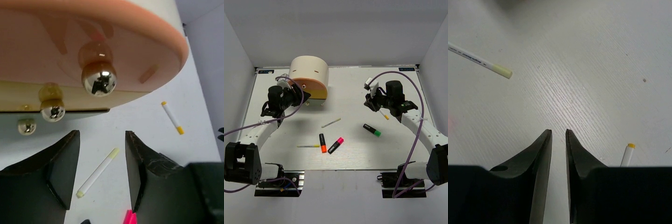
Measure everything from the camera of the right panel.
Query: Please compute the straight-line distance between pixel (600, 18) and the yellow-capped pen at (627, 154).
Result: 24.8 cm
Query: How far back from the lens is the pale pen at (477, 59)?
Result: 31.6 cm
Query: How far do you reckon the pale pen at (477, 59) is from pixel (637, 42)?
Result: 28.2 cm
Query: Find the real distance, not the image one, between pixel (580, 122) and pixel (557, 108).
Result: 4.4 cm
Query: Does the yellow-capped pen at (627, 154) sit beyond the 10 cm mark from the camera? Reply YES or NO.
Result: YES
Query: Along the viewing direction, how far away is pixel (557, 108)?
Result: 31.5 cm
